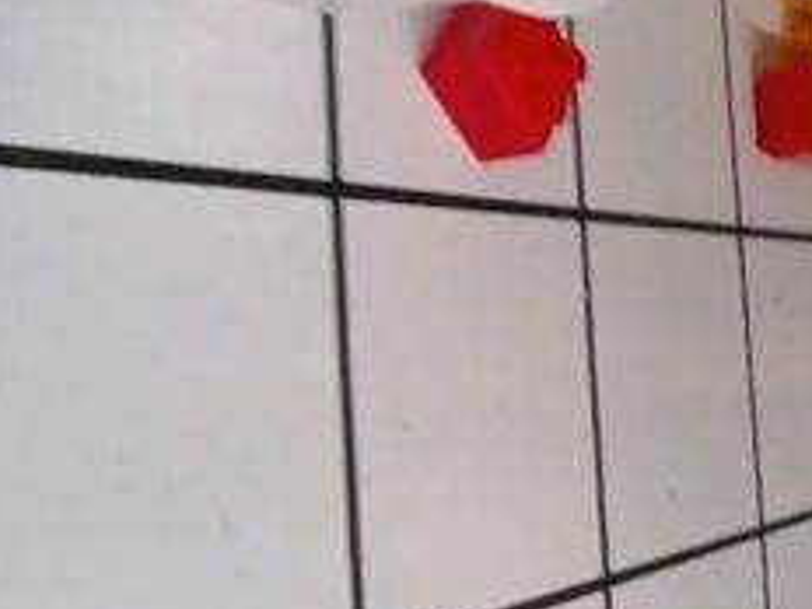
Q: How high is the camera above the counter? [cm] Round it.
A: It's 20 centimeters up.
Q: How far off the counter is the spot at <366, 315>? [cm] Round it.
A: Its height is 0 centimeters.
